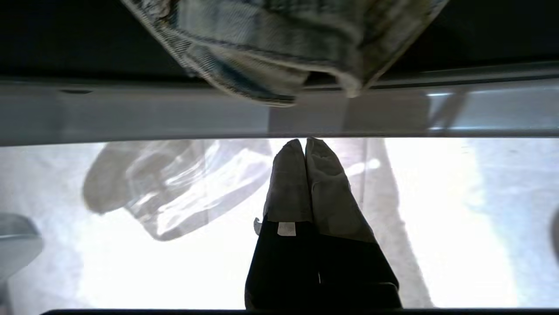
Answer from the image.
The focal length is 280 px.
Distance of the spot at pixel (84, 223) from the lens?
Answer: 31.6in.
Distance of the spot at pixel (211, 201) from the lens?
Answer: 25.4in.
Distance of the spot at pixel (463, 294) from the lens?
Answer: 19.5in.
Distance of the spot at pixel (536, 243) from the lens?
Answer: 17.6in.
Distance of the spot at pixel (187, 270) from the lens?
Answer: 27.5in.
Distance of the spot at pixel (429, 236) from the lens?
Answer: 19.6in.
